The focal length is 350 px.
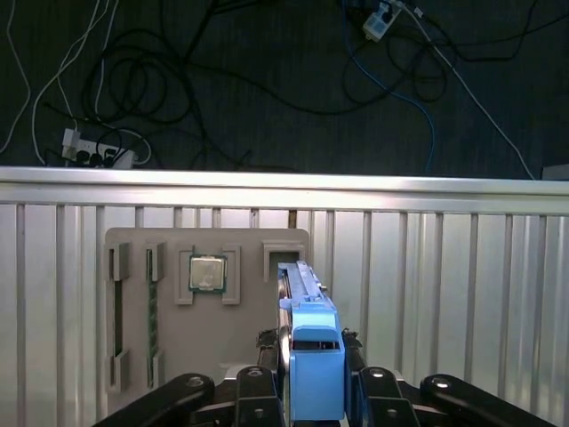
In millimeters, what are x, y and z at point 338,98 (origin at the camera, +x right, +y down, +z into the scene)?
(184, -410, 1203)

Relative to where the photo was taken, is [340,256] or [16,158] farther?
[16,158]

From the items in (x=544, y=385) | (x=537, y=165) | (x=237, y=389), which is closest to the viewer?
(x=237, y=389)

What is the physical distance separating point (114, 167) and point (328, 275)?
1.00m

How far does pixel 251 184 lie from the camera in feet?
1.21

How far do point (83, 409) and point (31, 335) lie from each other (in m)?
0.09

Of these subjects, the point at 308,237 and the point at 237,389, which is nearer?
the point at 237,389

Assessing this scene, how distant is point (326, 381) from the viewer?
0.13 meters

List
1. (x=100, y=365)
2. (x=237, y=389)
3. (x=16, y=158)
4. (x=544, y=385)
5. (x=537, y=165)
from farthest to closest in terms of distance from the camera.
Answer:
1. (x=537, y=165)
2. (x=16, y=158)
3. (x=544, y=385)
4. (x=100, y=365)
5. (x=237, y=389)

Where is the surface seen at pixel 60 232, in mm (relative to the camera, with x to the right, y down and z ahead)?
(-230, 15, 358)

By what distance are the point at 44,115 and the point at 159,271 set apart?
113.0 centimetres

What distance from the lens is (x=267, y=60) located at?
1.18 m

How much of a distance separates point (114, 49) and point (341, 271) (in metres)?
1.18

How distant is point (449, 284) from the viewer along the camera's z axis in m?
0.38

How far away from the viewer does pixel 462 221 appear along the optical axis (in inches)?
15.06

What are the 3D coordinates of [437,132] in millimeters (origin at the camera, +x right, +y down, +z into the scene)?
(540, -302, 1232)

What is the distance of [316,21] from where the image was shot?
3.882ft

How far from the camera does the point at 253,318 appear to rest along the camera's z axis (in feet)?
1.19

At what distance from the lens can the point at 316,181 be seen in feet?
1.22

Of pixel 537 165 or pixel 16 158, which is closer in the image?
pixel 16 158

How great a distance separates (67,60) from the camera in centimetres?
115.5

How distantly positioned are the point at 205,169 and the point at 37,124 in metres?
0.57

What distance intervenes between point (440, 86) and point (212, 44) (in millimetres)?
797
